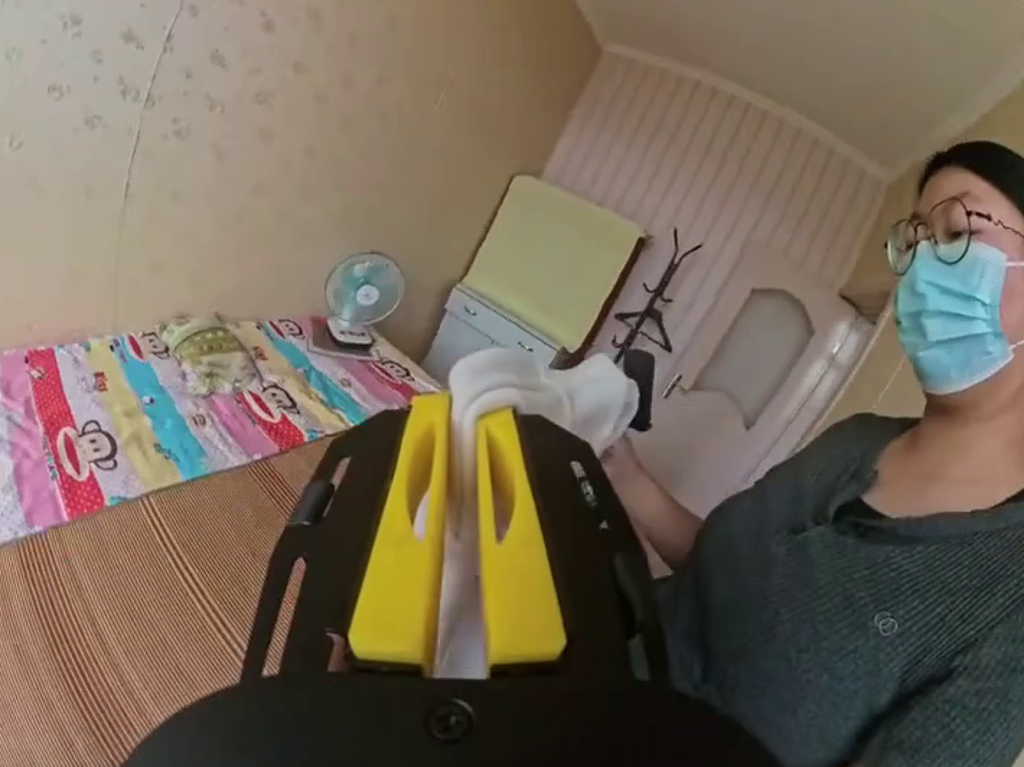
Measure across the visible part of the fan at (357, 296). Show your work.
True span ≈ 33.1 cm
Edge pixels: (328, 275), (386, 316)
Span in pixels = √((386 − 328)² + (316 − 275)²) = 71 px
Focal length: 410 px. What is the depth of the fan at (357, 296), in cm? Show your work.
Distance from the camera = focal length × true span / span in pixels = 410 × 33.1 / 71 = 191.1 cm
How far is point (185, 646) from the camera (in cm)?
56.7
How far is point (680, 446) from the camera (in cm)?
280.6
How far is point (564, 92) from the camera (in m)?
2.428
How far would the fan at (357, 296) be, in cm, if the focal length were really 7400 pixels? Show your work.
Distance from the camera = focal length × true span / span in pixels = 7400 × 33.1 / 71 = 3449.9 cm
